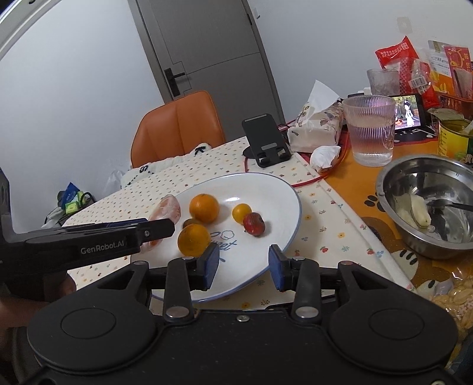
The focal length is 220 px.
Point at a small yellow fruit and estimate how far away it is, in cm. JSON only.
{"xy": [242, 213], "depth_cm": 26.2}
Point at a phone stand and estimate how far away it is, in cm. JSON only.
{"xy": [266, 139], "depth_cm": 41.6}
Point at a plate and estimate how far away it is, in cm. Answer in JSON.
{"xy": [275, 189], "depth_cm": 27.1}
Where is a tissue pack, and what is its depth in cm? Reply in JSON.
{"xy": [319, 124], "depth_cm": 35.3}
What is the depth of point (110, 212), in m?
0.468
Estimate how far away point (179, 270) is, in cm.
8.4
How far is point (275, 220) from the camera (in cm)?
24.7
